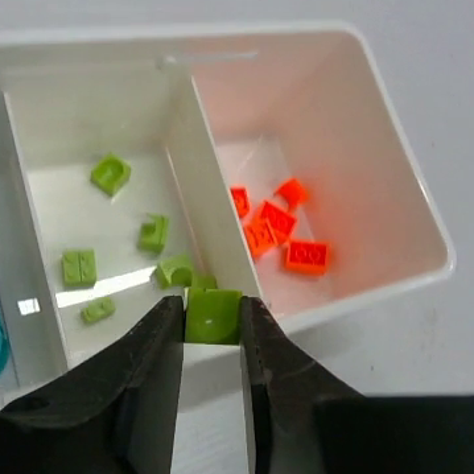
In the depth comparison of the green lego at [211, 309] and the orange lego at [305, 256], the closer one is the green lego.
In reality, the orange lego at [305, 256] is 2.6 centimeters wide.
